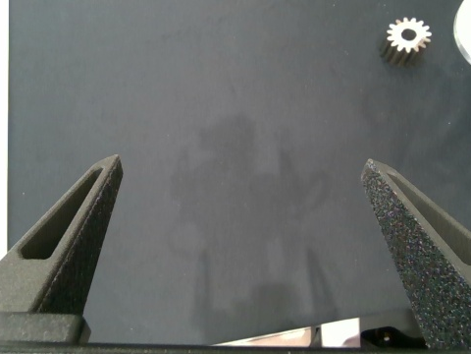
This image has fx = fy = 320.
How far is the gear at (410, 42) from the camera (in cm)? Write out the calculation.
Physical size ≈ 3.7 cm
Edges: (388, 35), (424, 48)
Size in the image = sqrt((424 - 388)^2 + (48 - 35)^2) = 38 px
Distance from the camera = focal length * physical size / size in the image = 320 * 3.7 / 38 = 31.2 cm
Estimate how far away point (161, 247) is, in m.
0.326
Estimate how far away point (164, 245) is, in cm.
32.6
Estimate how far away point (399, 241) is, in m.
0.100
